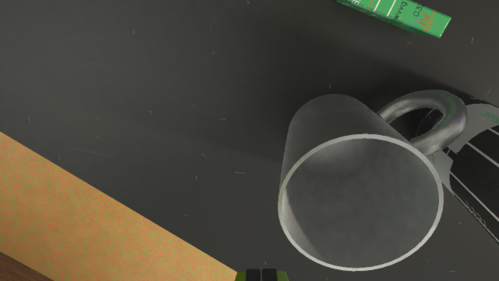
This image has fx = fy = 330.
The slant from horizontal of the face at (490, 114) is 90°.
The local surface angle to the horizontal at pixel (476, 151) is 90°.
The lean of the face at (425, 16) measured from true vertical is 90°.
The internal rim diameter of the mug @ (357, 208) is 2.7 in.
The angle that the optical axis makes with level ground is 67°.
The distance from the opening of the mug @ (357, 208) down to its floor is 3.2 in.
